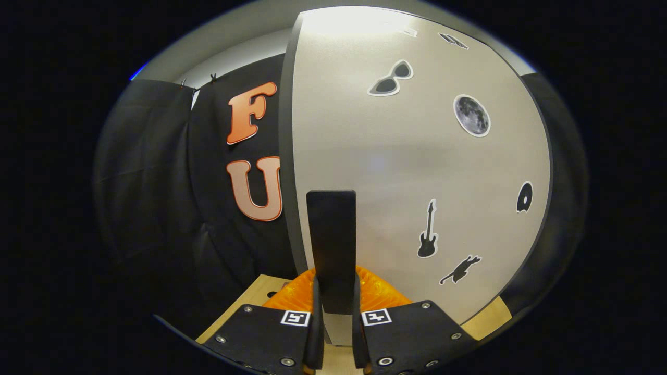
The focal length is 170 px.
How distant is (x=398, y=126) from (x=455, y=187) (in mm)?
78

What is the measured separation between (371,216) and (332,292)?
0.079 m

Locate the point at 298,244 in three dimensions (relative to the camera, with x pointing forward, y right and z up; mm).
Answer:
(147, -34, -56)

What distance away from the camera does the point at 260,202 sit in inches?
18.86

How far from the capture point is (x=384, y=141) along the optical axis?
0.124m

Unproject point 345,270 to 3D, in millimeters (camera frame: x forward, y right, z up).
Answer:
(106, 8, -63)

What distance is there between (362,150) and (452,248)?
0.462 ft

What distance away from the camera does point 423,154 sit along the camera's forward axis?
12.1cm

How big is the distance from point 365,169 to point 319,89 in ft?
0.301

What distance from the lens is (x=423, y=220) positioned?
13.0cm

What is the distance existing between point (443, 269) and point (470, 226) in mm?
60

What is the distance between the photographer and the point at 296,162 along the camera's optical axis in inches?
5.37

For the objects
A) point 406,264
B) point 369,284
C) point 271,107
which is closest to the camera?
point 369,284

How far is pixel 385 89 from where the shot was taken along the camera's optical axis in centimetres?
11.5

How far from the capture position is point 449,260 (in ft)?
0.429

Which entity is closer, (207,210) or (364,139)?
(364,139)

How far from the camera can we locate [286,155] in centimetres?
13.6

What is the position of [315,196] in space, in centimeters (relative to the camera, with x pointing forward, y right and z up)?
(9.9, -1.2, -0.3)

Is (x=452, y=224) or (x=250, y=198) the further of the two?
(x=250, y=198)

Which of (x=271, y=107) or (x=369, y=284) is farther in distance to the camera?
(x=271, y=107)

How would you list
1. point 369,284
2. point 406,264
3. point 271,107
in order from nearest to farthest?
1. point 369,284
2. point 406,264
3. point 271,107

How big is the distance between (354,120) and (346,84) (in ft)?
0.138

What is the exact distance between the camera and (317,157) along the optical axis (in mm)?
134
